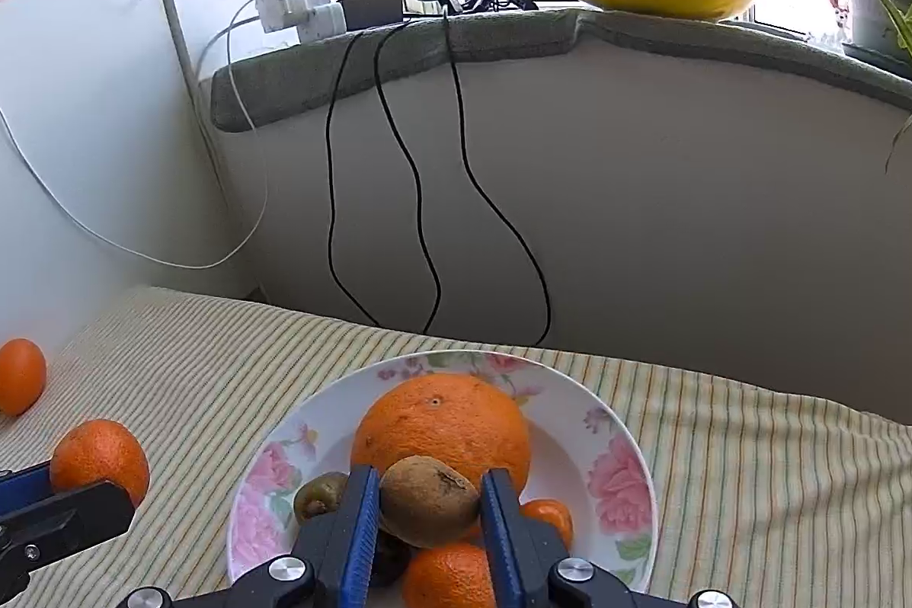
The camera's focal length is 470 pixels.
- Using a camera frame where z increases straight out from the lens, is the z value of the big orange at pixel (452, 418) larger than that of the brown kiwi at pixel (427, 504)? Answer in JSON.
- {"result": "yes"}
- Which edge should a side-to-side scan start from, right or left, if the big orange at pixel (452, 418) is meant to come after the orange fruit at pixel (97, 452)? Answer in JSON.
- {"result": "left"}
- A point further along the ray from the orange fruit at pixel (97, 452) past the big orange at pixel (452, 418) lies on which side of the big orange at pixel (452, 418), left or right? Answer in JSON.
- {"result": "right"}
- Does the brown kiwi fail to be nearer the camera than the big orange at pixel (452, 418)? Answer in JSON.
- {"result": "no"}
